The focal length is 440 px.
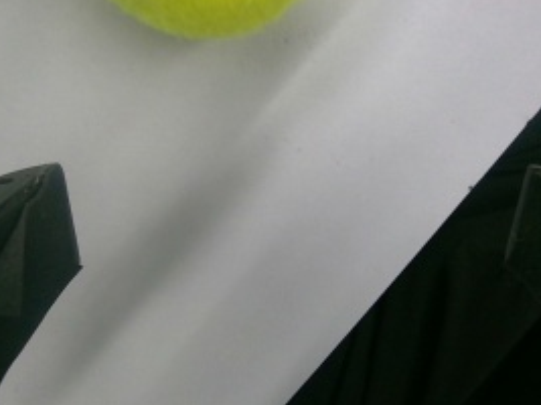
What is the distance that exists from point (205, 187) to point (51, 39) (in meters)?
0.067

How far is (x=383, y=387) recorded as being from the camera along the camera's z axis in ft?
0.863

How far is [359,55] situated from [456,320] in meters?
0.174

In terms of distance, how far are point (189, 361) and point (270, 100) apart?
106 mm

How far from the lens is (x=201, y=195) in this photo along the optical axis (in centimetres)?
15.9

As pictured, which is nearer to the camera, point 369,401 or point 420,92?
point 420,92

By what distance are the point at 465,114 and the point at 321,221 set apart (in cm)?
7.3

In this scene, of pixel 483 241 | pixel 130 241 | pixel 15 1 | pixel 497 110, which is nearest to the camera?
pixel 15 1

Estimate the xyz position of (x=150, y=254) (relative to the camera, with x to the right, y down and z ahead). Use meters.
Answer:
(-0.043, 0.019, 0.159)

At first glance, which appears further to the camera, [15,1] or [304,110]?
[304,110]

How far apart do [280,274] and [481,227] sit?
0.147 metres

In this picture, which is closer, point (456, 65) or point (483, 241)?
point (456, 65)

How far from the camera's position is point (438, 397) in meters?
0.268

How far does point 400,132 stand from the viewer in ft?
0.564

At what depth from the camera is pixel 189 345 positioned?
0.564 ft

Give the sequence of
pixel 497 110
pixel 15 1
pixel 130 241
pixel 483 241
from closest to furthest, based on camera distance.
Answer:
pixel 15 1 → pixel 130 241 → pixel 497 110 → pixel 483 241

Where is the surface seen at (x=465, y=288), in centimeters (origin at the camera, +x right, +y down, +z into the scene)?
(11.4, 5.0, 25.5)

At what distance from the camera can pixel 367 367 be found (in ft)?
0.851

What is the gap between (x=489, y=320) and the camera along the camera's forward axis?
0.853 feet

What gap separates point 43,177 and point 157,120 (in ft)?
0.244

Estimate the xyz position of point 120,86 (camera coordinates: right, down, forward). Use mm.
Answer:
(-48, -38, 143)

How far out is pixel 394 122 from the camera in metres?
0.170

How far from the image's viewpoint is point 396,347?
0.854 ft
